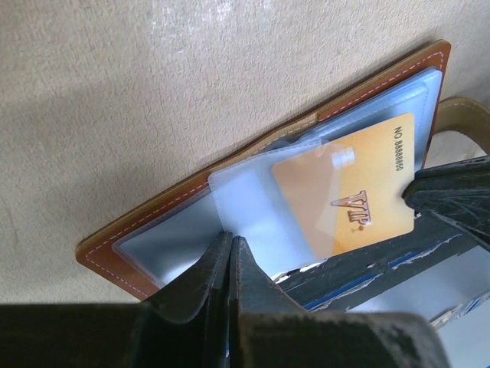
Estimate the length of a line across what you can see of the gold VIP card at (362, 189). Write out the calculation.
Actual size ≈ 5.5 cm
Opposite edges: (295, 216), (413, 170)
Size in the image = sqrt((413 - 295)^2 + (216 - 170)^2) = 127 px
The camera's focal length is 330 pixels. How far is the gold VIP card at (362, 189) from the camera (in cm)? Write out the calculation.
Distance from the camera = focal length * actual size / size in the image = 330 * 5.5 / 127 = 14.3 cm
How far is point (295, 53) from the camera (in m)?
0.104
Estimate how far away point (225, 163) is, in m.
0.120
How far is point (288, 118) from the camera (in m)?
0.121
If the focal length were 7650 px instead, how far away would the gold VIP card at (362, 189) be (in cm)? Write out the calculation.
Distance from the camera = focal length * actual size / size in the image = 7650 * 5.5 / 127 = 331.3 cm
